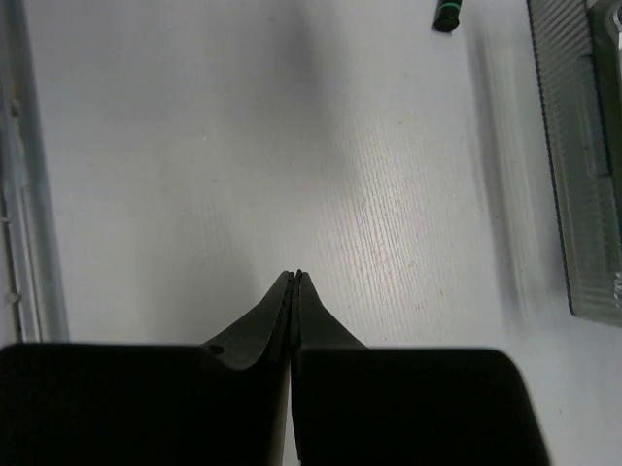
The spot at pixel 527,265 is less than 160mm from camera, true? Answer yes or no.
no
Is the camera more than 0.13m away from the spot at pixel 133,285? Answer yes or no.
yes
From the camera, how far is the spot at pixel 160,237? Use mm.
Maybe 305mm.
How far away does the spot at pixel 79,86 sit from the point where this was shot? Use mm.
Maybe 312mm.
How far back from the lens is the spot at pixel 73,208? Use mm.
306mm or so.
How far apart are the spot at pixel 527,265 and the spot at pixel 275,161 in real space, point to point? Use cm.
Just about 22.1cm.
